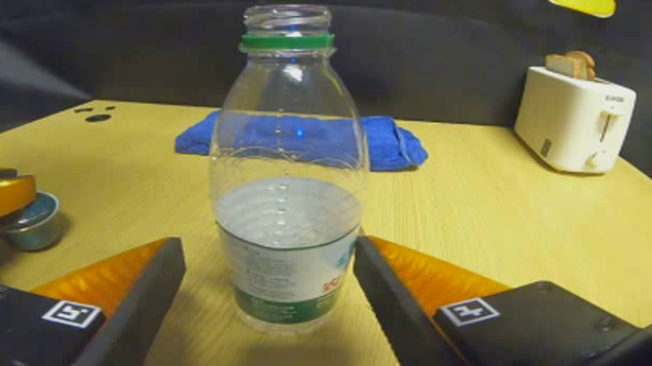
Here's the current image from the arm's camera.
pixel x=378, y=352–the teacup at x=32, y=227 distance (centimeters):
28.1
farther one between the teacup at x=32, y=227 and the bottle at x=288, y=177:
teacup
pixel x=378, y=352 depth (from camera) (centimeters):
19.2
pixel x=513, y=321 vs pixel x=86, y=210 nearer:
pixel x=513, y=321
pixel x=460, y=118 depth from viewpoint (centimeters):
61.4
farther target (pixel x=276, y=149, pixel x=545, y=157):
pixel x=545, y=157
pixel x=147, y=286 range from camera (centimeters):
10.7
